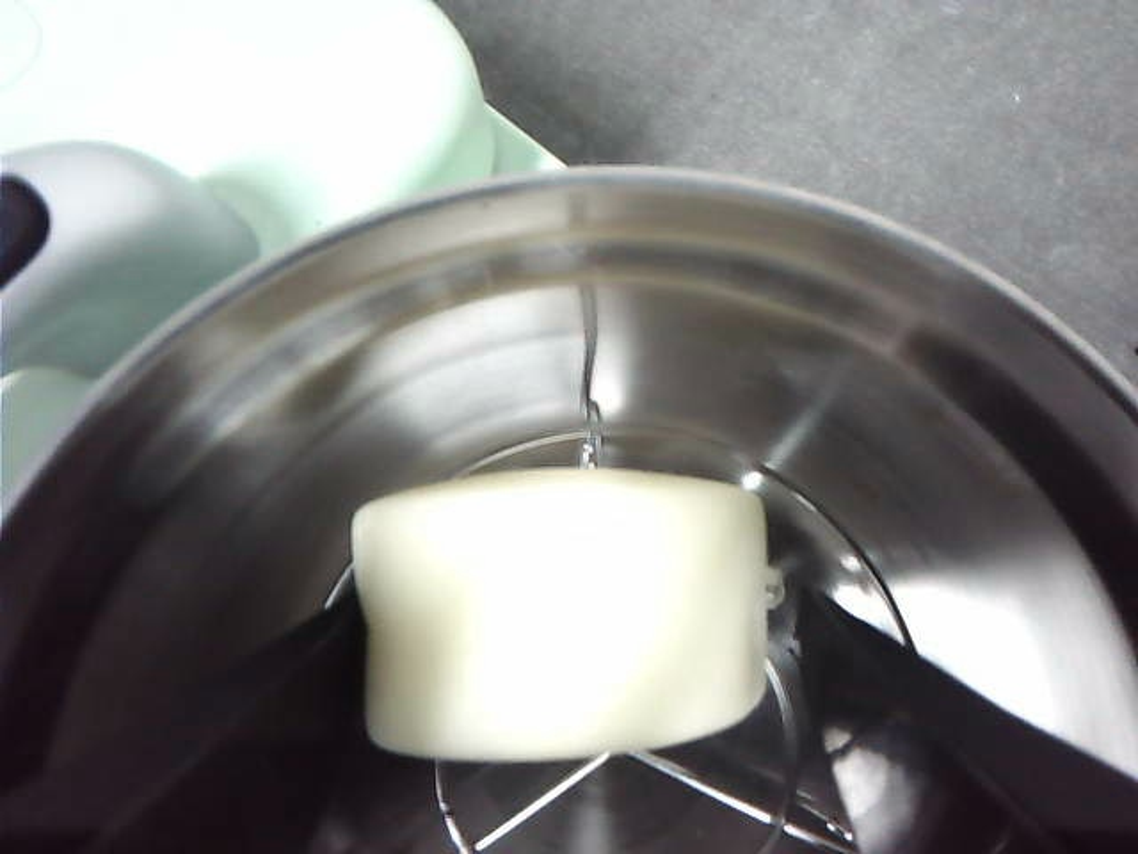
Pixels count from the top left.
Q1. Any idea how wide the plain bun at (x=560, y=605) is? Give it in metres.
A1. approximately 0.034 m

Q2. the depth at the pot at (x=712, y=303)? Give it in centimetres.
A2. approximately 10.4 cm

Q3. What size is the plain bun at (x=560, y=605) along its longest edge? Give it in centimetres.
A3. approximately 5.5 cm

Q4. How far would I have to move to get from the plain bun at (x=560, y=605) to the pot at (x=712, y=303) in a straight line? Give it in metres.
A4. approximately 0.043 m

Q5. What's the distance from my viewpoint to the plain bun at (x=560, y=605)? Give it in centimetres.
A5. approximately 9.5 cm

